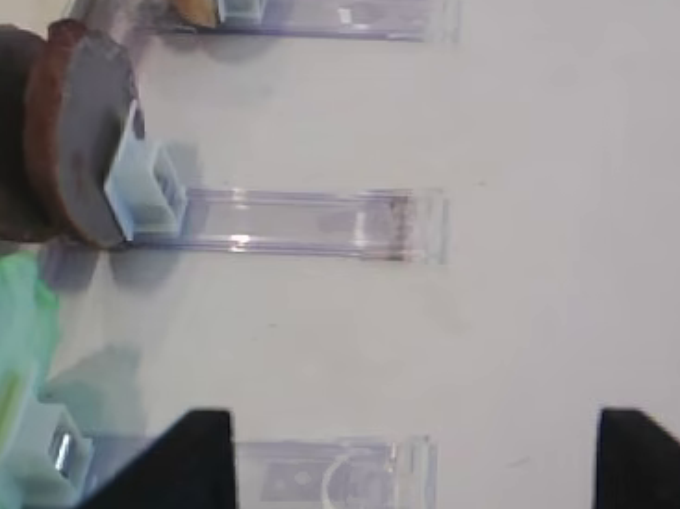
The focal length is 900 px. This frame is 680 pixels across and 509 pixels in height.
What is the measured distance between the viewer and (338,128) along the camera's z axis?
450 millimetres

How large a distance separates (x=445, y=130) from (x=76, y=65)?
17.7cm

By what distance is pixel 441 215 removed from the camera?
16.20 inches

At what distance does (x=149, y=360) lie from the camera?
1.232 feet

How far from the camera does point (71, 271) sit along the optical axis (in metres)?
0.41

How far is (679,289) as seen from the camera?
1.234ft

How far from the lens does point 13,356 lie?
1.014 feet

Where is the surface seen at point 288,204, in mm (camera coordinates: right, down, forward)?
(-24, -23, 422)

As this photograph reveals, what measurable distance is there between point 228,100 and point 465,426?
0.22 metres

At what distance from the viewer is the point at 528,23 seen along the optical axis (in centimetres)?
49.1

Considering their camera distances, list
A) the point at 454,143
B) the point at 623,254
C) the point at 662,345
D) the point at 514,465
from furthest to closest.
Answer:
the point at 454,143 → the point at 623,254 → the point at 662,345 → the point at 514,465

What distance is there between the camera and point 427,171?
42.9cm

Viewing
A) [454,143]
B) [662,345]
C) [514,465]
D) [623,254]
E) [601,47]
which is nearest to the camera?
[514,465]

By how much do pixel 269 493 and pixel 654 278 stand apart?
0.608 feet

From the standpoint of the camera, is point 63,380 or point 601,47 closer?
point 63,380

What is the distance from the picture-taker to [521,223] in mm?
405

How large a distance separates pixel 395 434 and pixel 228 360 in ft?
0.25

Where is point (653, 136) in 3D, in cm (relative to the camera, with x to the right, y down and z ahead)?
(15.2, -5.8, 43.2)

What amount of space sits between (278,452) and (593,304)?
0.14 m

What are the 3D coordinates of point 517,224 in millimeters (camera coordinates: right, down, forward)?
(81, -14, 405)

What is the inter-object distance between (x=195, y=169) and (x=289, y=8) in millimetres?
126

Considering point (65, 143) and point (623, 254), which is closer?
point (65, 143)

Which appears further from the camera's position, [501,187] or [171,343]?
[501,187]
